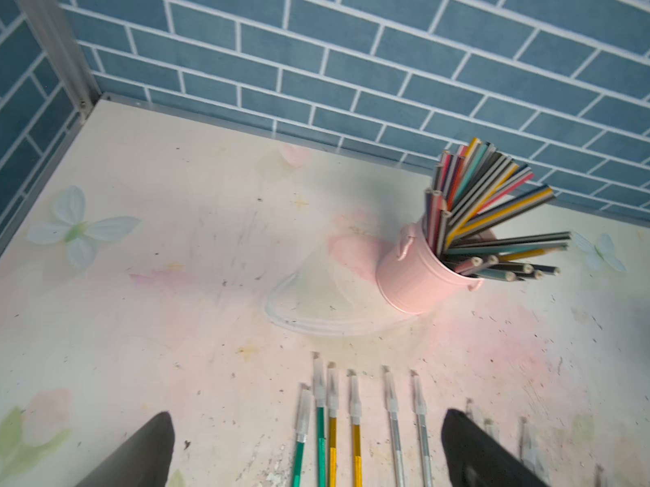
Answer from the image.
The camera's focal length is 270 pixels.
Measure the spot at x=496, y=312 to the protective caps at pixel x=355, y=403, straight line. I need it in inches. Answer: About 9.9 inches.
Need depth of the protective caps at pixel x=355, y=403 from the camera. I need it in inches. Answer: The protective caps at pixel x=355, y=403 sits about 11.7 inches away.
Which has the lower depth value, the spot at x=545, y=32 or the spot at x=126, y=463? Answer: the spot at x=126, y=463
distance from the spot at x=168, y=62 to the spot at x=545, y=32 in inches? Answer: Around 20.2 inches, point to point.
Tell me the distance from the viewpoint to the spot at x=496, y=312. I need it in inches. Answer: It's 16.1 inches away.
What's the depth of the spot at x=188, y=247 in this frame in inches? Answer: The depth is 13.3 inches.
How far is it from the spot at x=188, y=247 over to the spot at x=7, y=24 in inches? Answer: Roughly 13.4 inches.
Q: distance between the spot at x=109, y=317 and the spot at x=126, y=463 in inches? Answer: It's about 10.9 inches.
